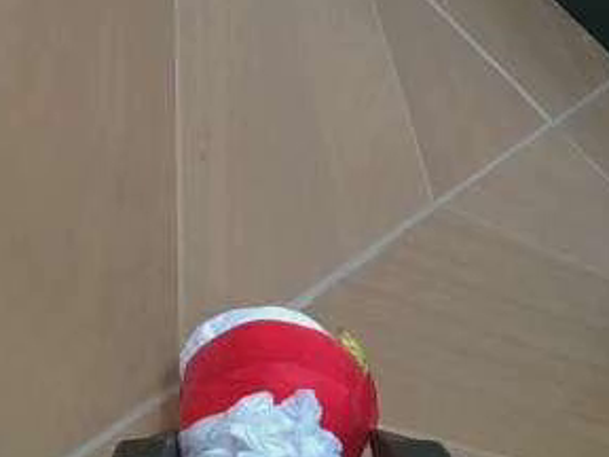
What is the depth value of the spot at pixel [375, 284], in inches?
Roughly 13.3 inches.
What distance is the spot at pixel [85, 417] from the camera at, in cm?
Roughly 22.0 centimetres.
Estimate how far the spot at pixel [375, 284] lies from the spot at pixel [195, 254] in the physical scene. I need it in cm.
Roughly 8.5 centimetres.
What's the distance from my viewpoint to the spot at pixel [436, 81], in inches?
Roughly 20.0 inches.
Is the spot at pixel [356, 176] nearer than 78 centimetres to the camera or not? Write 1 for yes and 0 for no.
1
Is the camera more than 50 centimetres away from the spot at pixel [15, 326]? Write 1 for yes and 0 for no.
0
